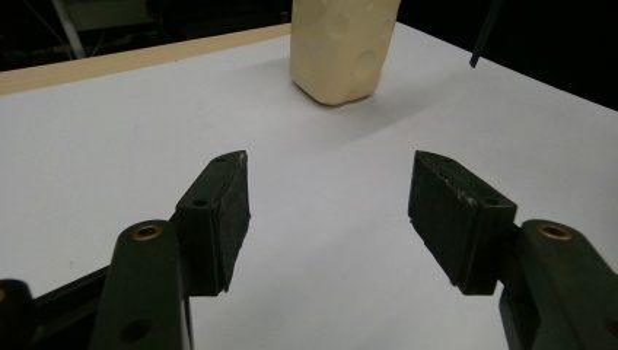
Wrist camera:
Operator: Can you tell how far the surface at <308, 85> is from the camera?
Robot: 12.9 in
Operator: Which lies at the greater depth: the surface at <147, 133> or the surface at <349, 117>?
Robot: the surface at <349, 117>
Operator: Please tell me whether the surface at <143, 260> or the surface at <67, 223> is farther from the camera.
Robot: the surface at <67, 223>
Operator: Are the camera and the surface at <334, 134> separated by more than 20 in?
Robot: no
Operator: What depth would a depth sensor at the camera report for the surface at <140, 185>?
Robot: 9.1 in
